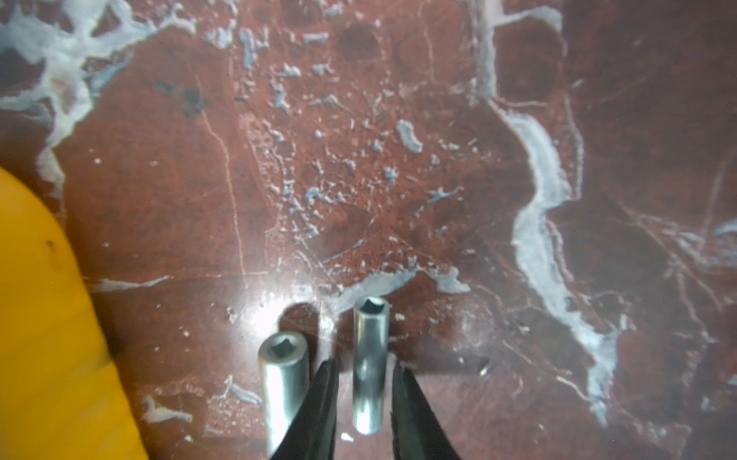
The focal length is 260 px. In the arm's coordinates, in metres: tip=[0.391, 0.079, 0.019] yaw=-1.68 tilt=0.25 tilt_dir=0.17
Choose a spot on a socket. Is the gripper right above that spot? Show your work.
Socket: at (370, 367)
Going straight down, the gripper lands at: (364, 374)
Offset right in the image: about 0.002 m
Offset up in the image: about 0.008 m
Image right, in the arm's axes = (cos(yaw), sin(yaw)) = (cos(-1.68), sin(-1.68)) = (-0.109, -0.994)
Image up, in the arm's axes = (-sin(yaw), cos(yaw)) = (0.994, -0.109)
Move = offset right * image right + offset up * image up = 0.002 * (-0.109, -0.994) + 0.008 * (0.994, -0.109) = (0.008, -0.003) m
Target = tip + move = (0.391, 0.079) + (0.008, -0.003) = (0.399, 0.076) m
Length of the move = sqrt(0.008^2 + (-0.003)^2) = 0.009 m
Lined up (within 0.02 m)? 0.009 < 0.02, so yes
